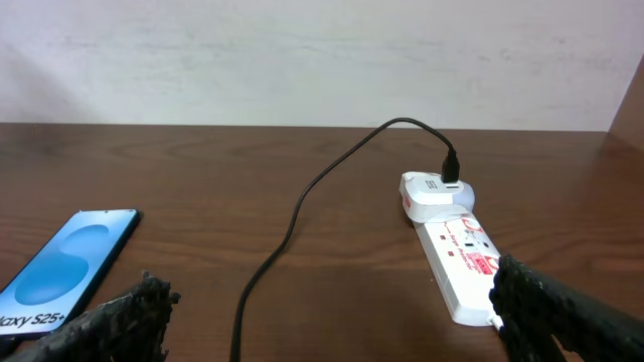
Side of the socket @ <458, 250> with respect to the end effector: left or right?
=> right
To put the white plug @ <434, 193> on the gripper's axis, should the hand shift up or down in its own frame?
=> down
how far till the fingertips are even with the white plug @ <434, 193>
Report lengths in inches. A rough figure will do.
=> 9 inches
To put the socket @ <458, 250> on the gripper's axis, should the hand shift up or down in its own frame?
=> down
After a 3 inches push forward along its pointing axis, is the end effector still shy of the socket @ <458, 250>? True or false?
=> true
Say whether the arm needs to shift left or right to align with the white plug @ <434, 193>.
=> right
